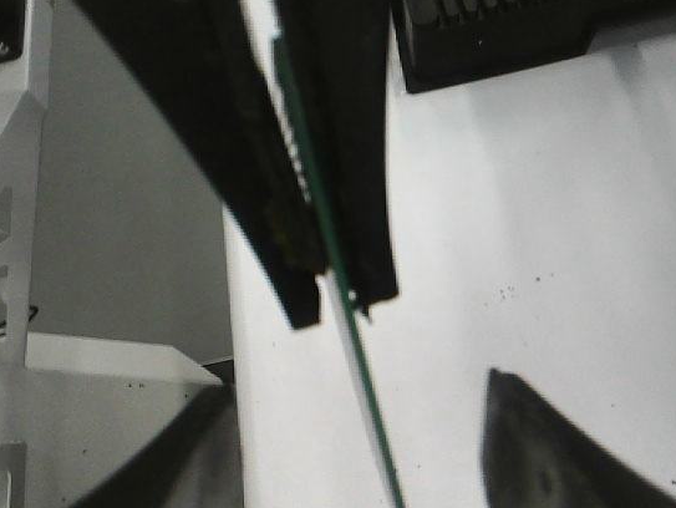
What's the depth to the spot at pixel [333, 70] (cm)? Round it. 8
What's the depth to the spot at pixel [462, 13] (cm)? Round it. 30
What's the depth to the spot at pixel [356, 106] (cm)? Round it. 8
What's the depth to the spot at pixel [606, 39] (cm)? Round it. 32
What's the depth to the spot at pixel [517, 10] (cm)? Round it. 30
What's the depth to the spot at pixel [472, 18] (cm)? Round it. 30
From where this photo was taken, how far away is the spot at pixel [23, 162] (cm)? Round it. 40
